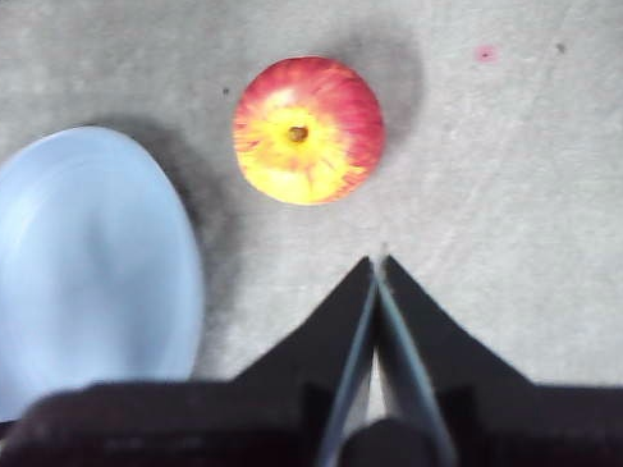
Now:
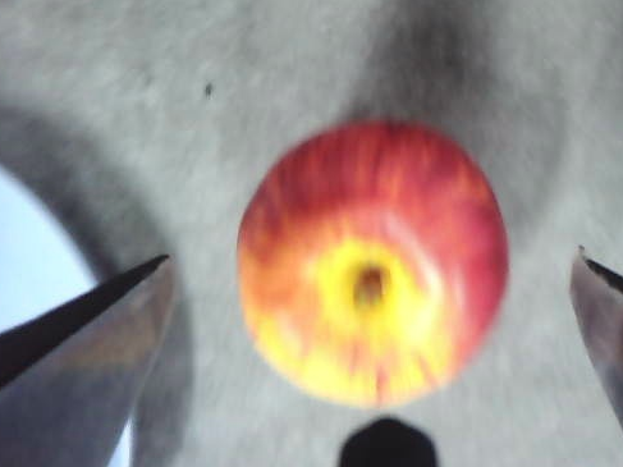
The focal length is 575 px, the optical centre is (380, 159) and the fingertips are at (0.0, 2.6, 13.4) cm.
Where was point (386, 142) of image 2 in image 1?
[294, 59]
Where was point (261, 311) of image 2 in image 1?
[242, 151]
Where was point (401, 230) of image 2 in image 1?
[304, 96]
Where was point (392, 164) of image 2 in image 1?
[295, 65]
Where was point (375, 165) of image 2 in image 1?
[287, 68]
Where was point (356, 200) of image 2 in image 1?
[280, 86]
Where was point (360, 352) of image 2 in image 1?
[295, 164]
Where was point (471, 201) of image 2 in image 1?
[339, 76]
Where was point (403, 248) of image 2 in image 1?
[308, 106]
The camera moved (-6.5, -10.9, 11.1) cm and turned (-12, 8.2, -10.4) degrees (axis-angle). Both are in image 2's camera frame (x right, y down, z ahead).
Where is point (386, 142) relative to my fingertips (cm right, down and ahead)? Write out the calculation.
Match in image 1: (294, 59)
Lens distortion: small
Without the rotation = (294, 59) rotated by (12, -8.2, 10.4) degrees = (232, -100)
Parallax in y = -100 - 142 = -242 px
Pixels from centre = -100 - 159 = -259 px
Depth = (focal length * move down - pixels from centre * move ahead) / parallax = (575 * (-10.9) - (-259) * 11.1) / (-242) = (-6267.5 - (-2874.9)) / (-242) = -3392.6 / (-242) = 14.0 cm
Right of the camera = (x - centre x) * depth / focal length = (386 - 380) * 14.0 / 575 = 0.1 cm
Down from the camera = (y - centre y) * depth / focal length = (142 - 159) * 14.0 / 575 = -0.4 cm
Offset = (right, down, depth) - fingertips = (0.1, -0.4, 14.0) - (0.0, 2.6, 13.4) = (0.1, -3.0, 0.6) cm
Between the fingers? no
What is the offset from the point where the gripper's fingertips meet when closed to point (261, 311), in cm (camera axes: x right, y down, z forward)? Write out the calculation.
Match in image 1: (242, 151)
Lens distortion: small
Without the rotation = (242, 151) rotated by (12, -8.2, 10.4) degrees = (161, -9)
Parallax in y = -9 - 311 = -320 px
Pixels from centre = -9 - 159 = -168 px
Depth = (focal length * move down - pixels from centre * move ahead) / parallax = (575 * (-10.9) - (-168) * 11.1) / (-320) = (-6267.5 - (-1864.8)) / (-320) = -4402.7 / (-320) = 13.8 cm
Right of the camera = (x - centre x) * depth / focal length = (261 - 380) * 13.8 / 575 = -2.9 cm
Down from the camera = (y - centre y) * depth / focal length = (311 - 159) * 13.8 / 575 = 3.6 cm
Offset = (right, down, depth) - fingertips = (-2.9, 3.6, 13.8) - (0.0, 2.6, 13.4) = (-2.9, 1.0, 0.4) cm
Between the fingers? maybe
